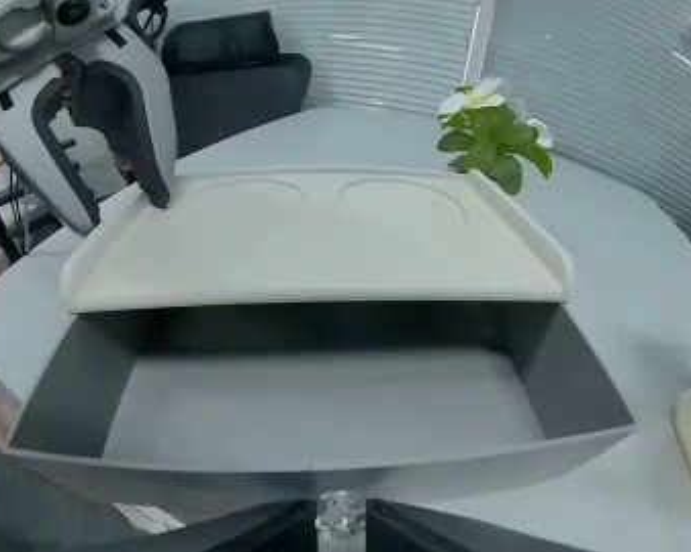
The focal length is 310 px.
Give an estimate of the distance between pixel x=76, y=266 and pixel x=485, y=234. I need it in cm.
approx 21.0 centimetres
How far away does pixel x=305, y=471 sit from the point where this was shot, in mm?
About 94 millimetres.
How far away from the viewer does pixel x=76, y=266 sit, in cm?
11.8 centimetres, roughly.
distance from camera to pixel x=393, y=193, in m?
0.210 metres.
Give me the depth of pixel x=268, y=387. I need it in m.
Its depth is about 0.155 metres.
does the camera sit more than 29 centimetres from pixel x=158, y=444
Nope.
